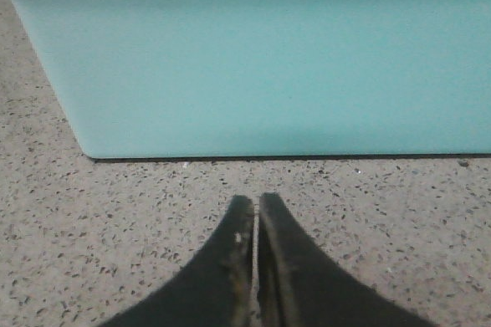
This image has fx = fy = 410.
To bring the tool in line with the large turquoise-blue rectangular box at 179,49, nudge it left.
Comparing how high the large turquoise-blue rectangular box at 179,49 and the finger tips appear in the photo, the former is higher.
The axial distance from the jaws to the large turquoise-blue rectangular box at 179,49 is 7.9 cm.
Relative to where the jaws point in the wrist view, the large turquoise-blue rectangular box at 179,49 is 4.1 cm up.
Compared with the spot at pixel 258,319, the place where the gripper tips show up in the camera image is higher.
